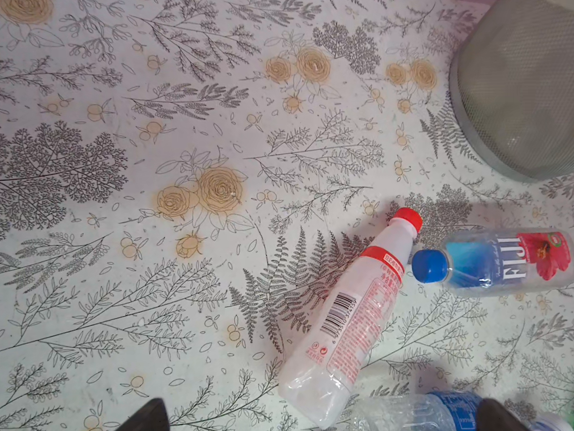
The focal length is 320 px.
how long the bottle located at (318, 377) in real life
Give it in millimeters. 199
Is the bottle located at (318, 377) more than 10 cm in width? No
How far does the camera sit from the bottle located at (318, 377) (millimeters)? 232
